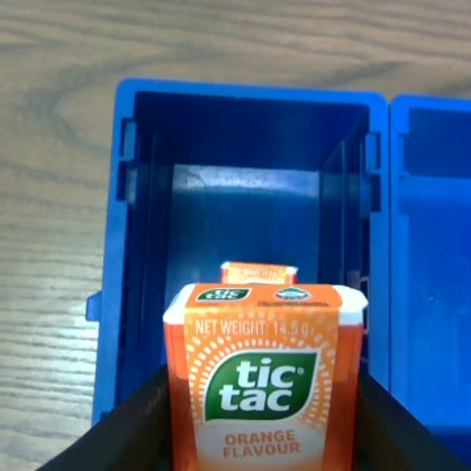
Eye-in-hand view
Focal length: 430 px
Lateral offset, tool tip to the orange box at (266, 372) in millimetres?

3 mm to the right

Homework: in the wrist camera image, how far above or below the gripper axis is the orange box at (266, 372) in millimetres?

18 mm up

